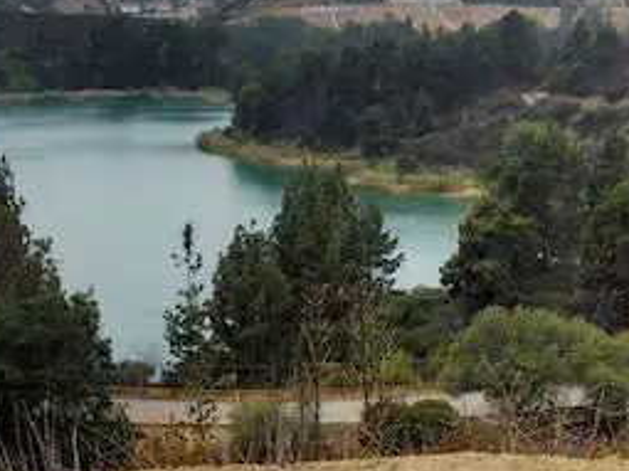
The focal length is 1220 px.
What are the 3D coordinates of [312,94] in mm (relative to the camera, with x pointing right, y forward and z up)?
(-133, 60900, 6956)

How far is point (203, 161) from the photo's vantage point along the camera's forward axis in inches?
2247

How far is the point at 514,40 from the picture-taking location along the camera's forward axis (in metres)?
66.5

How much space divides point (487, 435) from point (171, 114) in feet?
237

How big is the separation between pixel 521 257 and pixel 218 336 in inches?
372

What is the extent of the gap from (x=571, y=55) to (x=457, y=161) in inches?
589

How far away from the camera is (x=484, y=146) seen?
54.2 metres

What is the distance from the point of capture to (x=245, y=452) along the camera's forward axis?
557 centimetres

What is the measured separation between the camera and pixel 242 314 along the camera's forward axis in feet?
77.2

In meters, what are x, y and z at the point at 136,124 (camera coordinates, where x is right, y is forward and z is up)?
(-10.50, 72.10, 6.53)

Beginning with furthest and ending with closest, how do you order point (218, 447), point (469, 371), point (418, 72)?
point (418, 72) → point (469, 371) → point (218, 447)

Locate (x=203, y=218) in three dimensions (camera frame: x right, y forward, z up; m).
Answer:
(-3.92, 42.97, 0.60)

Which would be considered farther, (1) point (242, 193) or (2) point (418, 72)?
(2) point (418, 72)

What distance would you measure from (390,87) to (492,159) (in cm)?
1112

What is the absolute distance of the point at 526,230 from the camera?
98.6 feet

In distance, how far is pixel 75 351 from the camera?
16.3 metres

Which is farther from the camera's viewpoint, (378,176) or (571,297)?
(378,176)

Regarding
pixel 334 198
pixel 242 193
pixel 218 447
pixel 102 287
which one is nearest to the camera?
pixel 218 447

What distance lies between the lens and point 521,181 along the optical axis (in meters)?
31.8

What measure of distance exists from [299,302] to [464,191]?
90.2 feet

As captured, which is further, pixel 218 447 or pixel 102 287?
pixel 102 287

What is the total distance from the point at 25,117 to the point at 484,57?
30618mm

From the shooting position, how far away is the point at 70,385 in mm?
15917
